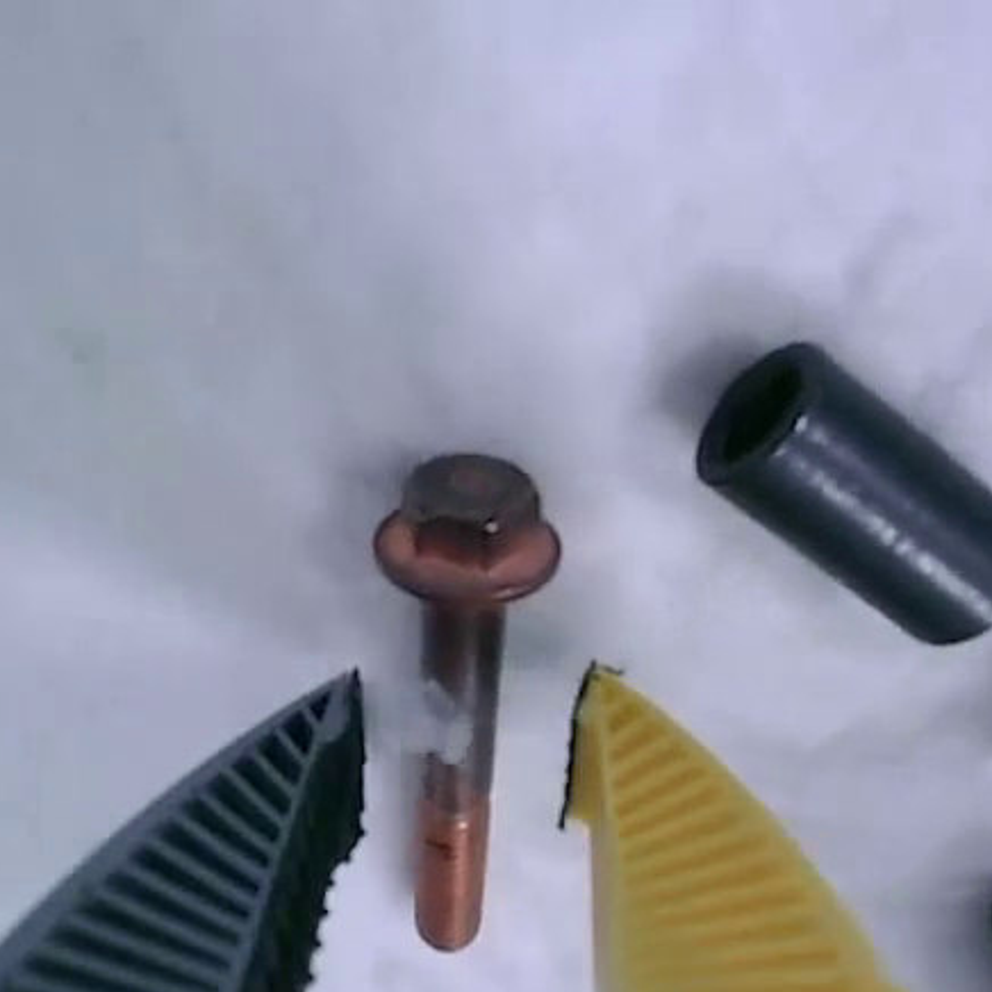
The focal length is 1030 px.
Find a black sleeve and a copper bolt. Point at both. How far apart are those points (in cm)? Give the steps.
Black sleeve: at (870, 494), depth ~ 10.0 cm
Copper bolt: at (463, 683), depth ~ 11.9 cm
Gap in the image plane ~ 4.4 cm
Depth gap = 11.9 - 10.0 = 1.9 cm
Straight-line distance = sqrt(gap in the image plane**2 + depth gap**2) = sqrt(4.4**2 + 1.9**2) = 4.8 cm
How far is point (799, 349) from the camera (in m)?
0.102
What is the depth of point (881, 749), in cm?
13.1
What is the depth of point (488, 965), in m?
0.158
